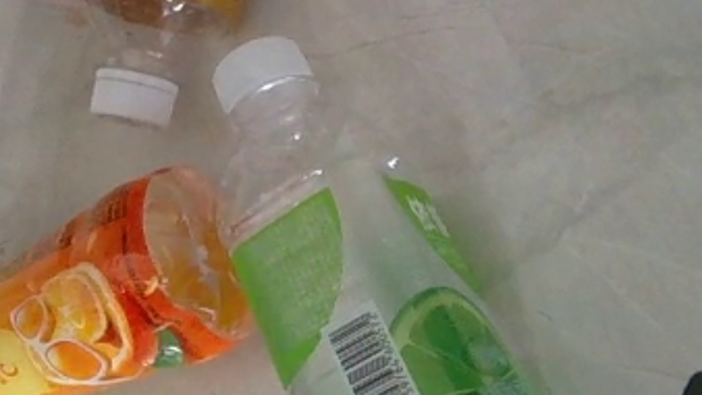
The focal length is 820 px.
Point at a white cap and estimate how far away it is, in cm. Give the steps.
Pixel: (258, 63)
Edge pixels: (215, 87), (299, 51)
Apparent span = sqrt((299 - 215)**2 + (87 - 51)**2) = 91 px
True span ~ 3.1 cm
Distance = focal length * true span / apparent span = 820 * 3.1 / 91 = 27.9 cm
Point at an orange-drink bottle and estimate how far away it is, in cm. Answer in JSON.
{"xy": [129, 292], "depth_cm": 24.7}
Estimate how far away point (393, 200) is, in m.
0.226
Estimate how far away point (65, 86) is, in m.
0.372
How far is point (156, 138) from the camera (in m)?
0.336
